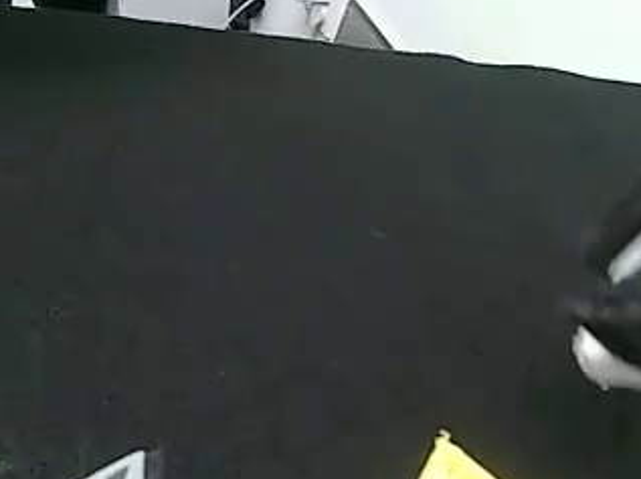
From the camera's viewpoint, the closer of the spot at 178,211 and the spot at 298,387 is the spot at 298,387.
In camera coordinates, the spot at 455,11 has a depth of 1.16 metres.
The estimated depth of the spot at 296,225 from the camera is 0.35 metres.
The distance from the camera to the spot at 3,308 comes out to 0.27 metres.
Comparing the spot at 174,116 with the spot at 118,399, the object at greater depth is the spot at 174,116.
